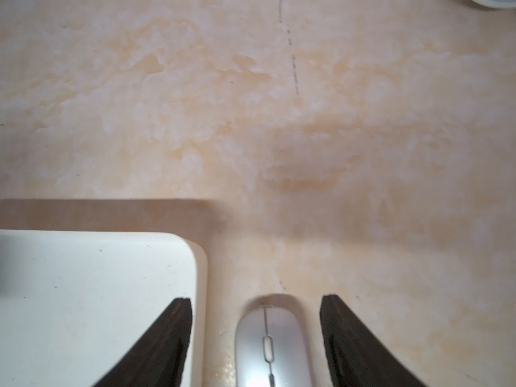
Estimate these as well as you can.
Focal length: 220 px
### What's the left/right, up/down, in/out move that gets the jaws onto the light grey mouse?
Right by 14 mm; down by 87 mm; forward by 32 mm

